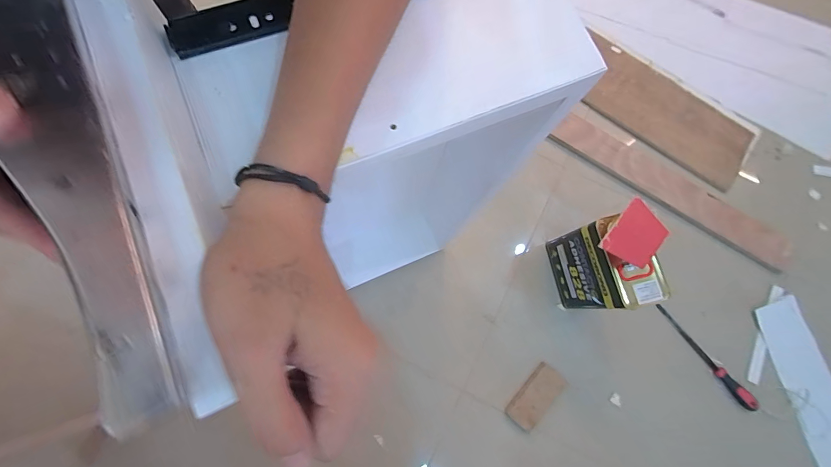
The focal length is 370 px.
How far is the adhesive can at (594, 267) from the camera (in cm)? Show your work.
Edge pixels: (556, 288), (658, 260)
Physical span ≈ 21.8 cm
Span in the image = √((658 − 556)² + (288 − 260)²) = 106 px
Depth = focal length × physical span ÷ span in the image = 370 × 21.8 ÷ 106 = 76.1 cm
